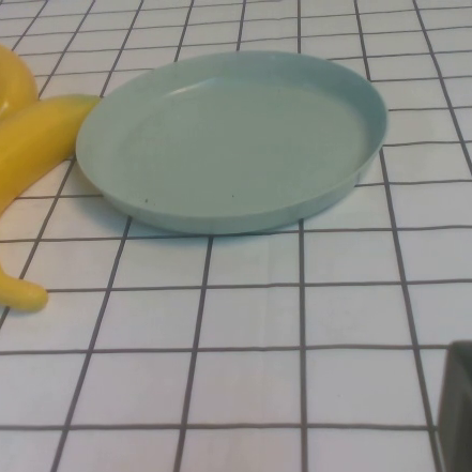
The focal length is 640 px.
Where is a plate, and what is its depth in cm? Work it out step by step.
Position in the image: (239, 141)
Opposite edges: (76, 152), (385, 134)
Apparent span = √((385 - 76)² + (152 - 134)²) = 310 px
Actual span ≈ 18.1 cm
Depth = focal length × actual span / apparent span = 640 × 18.1 / 310 = 37.4 cm
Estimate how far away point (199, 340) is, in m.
0.292
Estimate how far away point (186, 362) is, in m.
0.284
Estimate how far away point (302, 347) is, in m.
0.286
